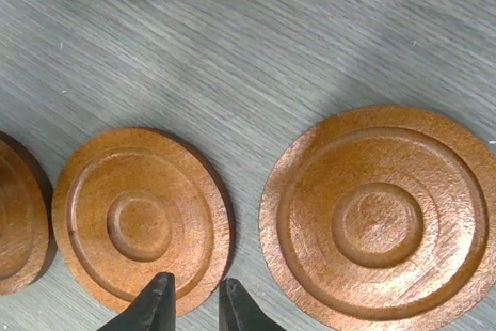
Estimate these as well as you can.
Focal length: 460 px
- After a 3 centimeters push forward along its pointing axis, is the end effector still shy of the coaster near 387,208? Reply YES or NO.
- YES.
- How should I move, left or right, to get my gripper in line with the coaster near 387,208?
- Should be right.
